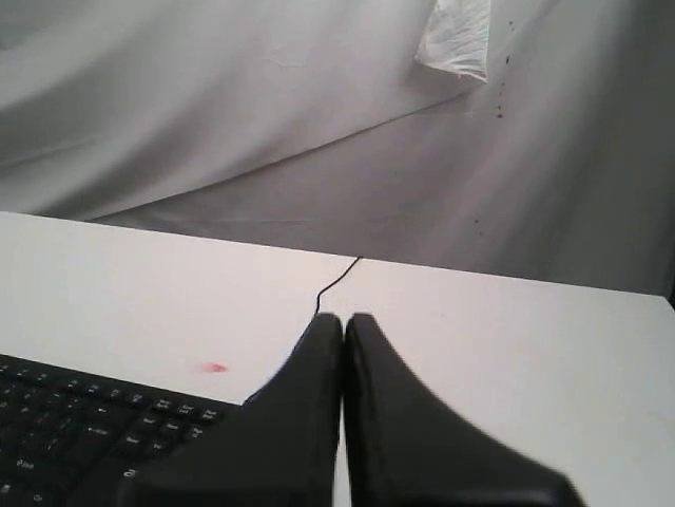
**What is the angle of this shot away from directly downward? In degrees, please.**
67

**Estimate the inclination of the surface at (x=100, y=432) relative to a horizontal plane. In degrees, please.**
3

